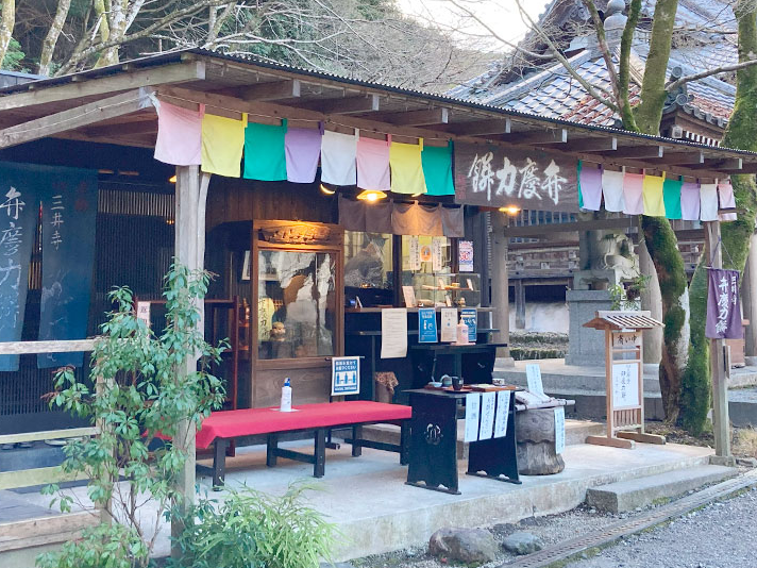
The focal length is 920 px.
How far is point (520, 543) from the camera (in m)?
7.164
